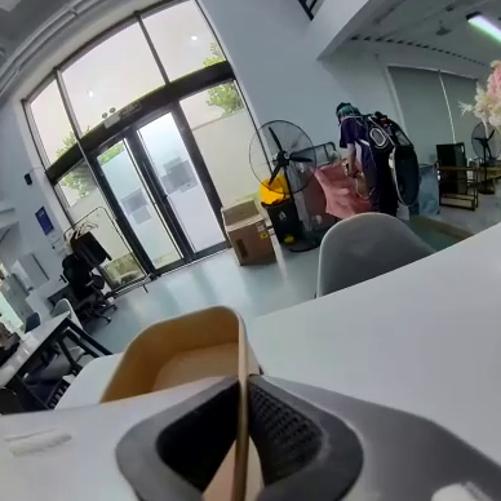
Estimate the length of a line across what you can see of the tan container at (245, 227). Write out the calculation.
Actual size ≈ 46.2 cm
Edges: (230, 241), (266, 228)
Size in the image = √((266 − 230)² + (241 − 228)²) = 38 px
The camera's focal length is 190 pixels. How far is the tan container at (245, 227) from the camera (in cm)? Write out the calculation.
Distance from the camera = focal length × actual size ÷ size in the image = 190 × 46.2 ÷ 38 = 231.0 cm
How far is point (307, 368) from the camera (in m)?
0.221
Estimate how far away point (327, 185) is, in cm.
192.2
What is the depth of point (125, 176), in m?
2.585
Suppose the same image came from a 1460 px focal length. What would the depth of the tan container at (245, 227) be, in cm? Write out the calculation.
Distance from the camera = focal length × actual size ÷ size in the image = 1460 × 46.2 ÷ 38 = 1775.1 cm
